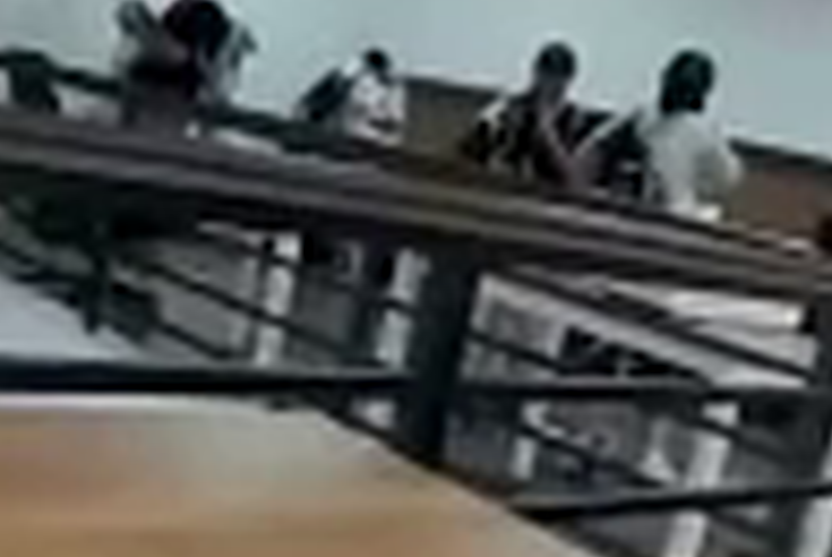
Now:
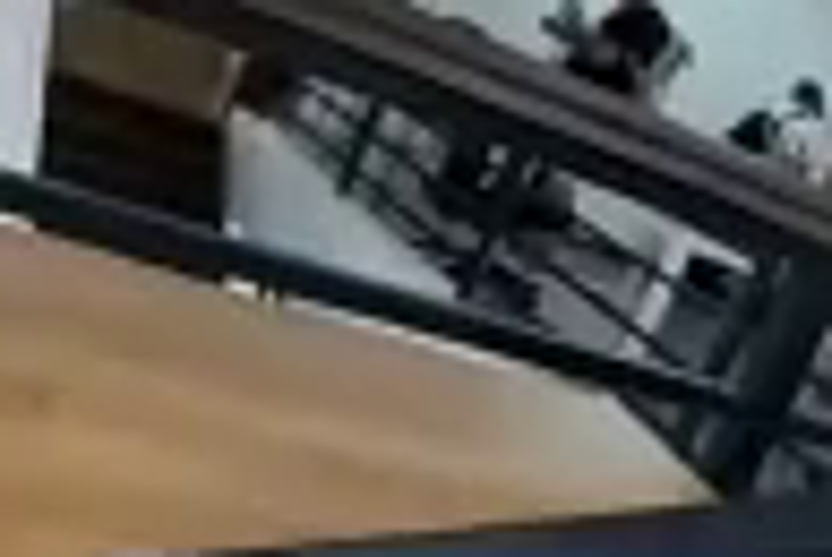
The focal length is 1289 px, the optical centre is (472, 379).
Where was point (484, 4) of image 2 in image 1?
[35, 24]
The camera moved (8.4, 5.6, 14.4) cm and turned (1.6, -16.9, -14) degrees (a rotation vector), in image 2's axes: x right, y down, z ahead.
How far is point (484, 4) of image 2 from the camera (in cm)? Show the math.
Same point in image 1: (35, 24)
Lens distortion: too large to triangulate
Depth ≈ 589.4 cm
